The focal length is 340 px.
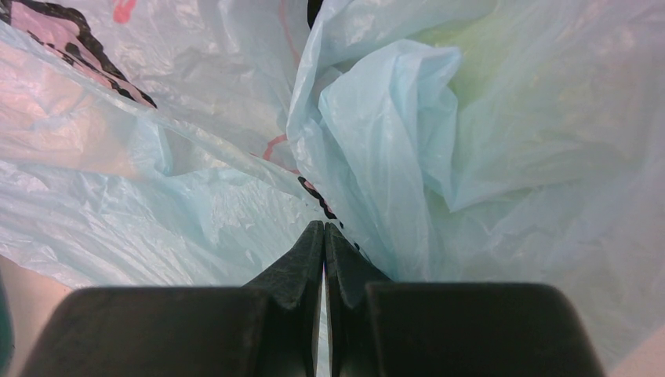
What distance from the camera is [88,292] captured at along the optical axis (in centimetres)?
3.2

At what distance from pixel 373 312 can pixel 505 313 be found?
12mm

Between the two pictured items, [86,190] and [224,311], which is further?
[86,190]

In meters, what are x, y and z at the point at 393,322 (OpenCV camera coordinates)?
(0.006, 0.012, 0.030)

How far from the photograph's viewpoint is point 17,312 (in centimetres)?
29.1

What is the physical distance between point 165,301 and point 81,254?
0.649ft

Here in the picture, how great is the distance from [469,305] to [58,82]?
0.827 feet

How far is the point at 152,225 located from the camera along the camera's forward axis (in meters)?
0.188

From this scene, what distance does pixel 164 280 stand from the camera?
7.11 inches

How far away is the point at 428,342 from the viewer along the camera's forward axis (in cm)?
2.9

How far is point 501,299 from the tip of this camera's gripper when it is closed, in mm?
119

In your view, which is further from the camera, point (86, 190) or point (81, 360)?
point (86, 190)

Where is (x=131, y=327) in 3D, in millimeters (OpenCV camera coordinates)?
(-18, 12, 30)

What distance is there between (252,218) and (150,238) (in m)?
0.058

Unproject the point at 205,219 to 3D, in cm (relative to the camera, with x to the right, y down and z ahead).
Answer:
(-7.1, 1.8, 19.4)

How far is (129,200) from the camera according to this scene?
189mm

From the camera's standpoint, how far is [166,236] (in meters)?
0.188

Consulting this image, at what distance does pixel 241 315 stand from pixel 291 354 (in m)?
0.027

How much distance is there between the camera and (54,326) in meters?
0.030

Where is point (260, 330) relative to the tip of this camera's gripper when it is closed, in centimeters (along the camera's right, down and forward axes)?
(-0.3, -0.5, -11.8)

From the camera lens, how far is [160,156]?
0.202 metres

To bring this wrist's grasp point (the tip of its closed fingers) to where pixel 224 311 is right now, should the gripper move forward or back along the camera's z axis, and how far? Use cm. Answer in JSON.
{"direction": "back", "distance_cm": 11.8}

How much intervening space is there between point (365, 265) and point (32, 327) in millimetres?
337

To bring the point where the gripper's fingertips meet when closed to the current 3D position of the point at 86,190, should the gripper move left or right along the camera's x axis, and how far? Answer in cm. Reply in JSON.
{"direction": "left", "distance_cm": 13.3}
